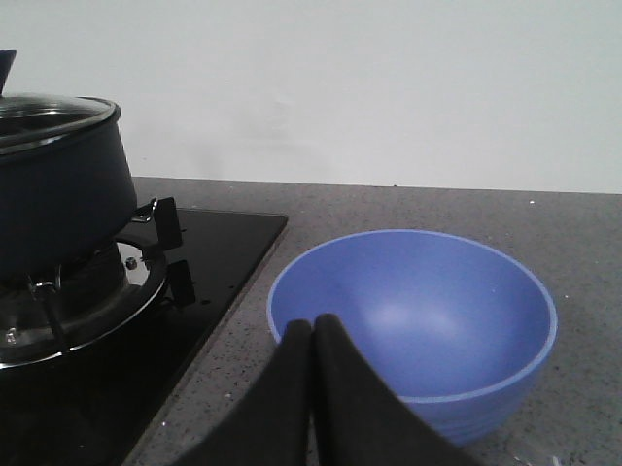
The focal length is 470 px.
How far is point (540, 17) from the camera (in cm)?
46.8
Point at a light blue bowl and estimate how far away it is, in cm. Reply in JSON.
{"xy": [448, 317], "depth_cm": 30.9}
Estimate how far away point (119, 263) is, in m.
0.396
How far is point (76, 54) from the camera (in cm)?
60.4
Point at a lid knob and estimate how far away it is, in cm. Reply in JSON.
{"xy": [7, 55], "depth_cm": 31.8}
